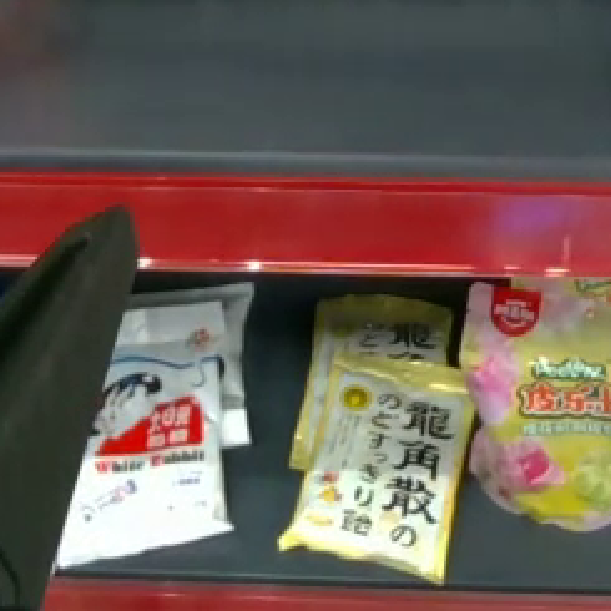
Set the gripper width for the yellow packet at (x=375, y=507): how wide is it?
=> About 12.1cm across.
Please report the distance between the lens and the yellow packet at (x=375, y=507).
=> Roughly 66.9cm.
